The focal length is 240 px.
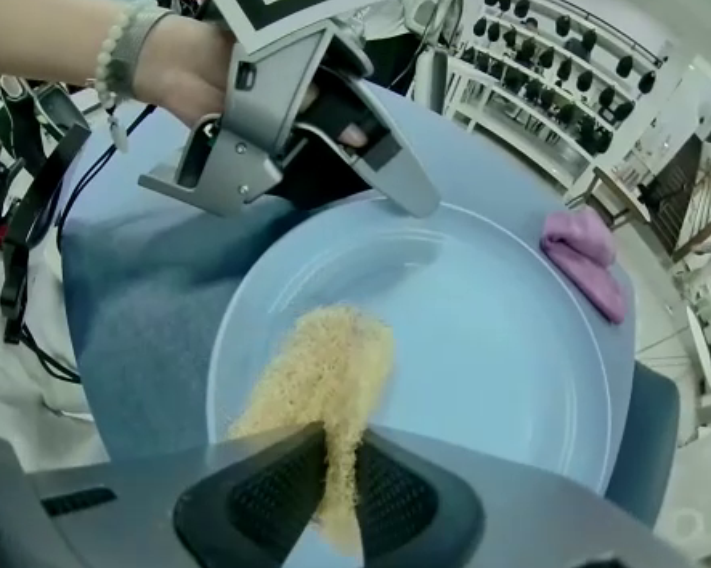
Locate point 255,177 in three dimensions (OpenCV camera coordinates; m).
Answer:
(-0.052, -0.058, 0.117)

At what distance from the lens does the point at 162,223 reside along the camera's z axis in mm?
161

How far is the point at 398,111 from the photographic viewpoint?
14.64 inches

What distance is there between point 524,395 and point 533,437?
0.03 m

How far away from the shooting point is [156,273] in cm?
13.9

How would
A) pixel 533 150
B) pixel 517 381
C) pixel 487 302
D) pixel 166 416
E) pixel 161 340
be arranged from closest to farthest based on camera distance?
pixel 166 416 → pixel 161 340 → pixel 517 381 → pixel 487 302 → pixel 533 150

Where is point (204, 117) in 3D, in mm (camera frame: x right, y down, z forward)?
(-78, -90, 101)

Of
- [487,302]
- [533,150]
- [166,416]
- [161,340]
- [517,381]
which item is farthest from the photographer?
[533,150]

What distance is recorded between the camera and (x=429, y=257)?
0.588 ft

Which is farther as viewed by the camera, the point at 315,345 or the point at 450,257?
the point at 450,257

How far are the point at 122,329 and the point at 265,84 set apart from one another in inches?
6.42

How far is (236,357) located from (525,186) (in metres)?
0.42

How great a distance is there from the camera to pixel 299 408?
0.11 metres

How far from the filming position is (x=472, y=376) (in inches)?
5.67

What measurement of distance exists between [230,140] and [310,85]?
0.158 ft

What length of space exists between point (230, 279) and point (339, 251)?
0.08 meters

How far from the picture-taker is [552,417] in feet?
0.42

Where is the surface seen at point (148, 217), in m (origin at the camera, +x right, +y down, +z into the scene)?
(-0.173, -0.060, 0.161)

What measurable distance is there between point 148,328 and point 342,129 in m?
0.16

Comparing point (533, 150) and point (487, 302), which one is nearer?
point (487, 302)

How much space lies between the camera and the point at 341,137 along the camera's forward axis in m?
0.12

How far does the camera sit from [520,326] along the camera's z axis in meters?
0.17

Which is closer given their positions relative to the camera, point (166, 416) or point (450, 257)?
point (166, 416)
